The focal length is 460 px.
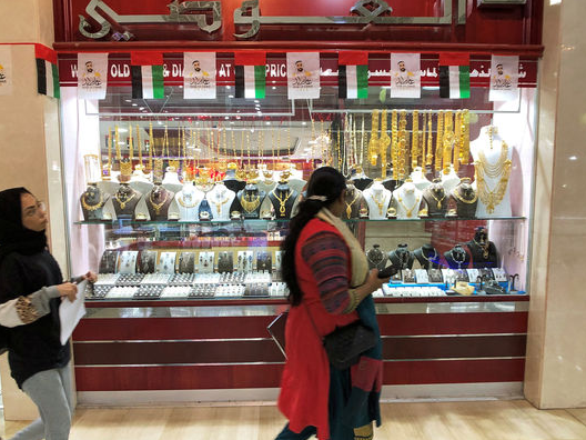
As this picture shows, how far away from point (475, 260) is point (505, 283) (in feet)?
0.92

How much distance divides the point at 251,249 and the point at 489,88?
2.12 meters

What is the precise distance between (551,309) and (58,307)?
317cm

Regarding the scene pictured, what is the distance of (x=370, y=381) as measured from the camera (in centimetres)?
192

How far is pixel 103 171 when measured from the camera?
3.65 meters

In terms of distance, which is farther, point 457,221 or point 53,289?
point 457,221

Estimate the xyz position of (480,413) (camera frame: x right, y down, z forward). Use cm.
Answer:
(132, 137, 323)

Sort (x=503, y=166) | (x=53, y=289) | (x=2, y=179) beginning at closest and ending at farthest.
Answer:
(x=53, y=289)
(x=2, y=179)
(x=503, y=166)

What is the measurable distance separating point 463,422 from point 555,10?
9.37ft

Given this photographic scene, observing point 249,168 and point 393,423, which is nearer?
point 393,423

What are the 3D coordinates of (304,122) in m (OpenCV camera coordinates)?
(0.09, -0.77, 3.77)

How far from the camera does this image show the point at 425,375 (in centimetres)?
343

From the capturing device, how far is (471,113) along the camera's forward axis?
379 cm

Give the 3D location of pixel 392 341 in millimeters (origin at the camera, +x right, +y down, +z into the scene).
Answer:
(734, 904, 3403)

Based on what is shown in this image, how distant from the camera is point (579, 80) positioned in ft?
10.7

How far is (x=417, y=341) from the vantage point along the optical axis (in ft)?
11.2

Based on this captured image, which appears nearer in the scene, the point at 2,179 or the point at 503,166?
the point at 2,179

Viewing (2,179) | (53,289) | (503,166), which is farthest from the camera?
(503,166)

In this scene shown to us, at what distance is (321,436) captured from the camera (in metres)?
1.97

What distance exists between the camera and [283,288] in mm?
3453

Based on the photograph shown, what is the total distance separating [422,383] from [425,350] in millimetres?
259

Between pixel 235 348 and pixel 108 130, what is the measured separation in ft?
6.52

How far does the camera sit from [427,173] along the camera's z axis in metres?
3.80
